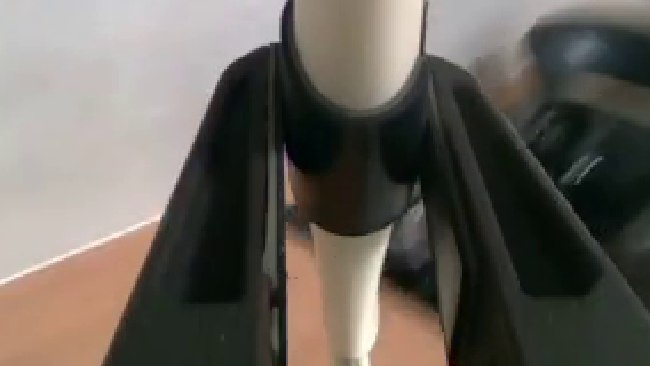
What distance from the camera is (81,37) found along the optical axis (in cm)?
66.8

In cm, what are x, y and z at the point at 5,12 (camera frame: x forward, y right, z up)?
(60.0, -26.7, 14.2)

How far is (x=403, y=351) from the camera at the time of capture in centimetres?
69.0

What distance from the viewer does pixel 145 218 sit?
2.751ft

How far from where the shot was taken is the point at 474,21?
3.762 ft

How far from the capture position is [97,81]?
0.706 meters

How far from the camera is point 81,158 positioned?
73.3cm

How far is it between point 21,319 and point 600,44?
0.778m

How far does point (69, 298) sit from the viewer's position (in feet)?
2.335

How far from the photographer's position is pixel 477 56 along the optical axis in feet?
3.907

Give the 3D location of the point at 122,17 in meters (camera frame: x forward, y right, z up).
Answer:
(0.692, -0.194, 0.158)

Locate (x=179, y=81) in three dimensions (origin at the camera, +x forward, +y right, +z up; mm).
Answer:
(791, -158, 110)

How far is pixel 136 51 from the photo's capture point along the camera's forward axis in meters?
0.726
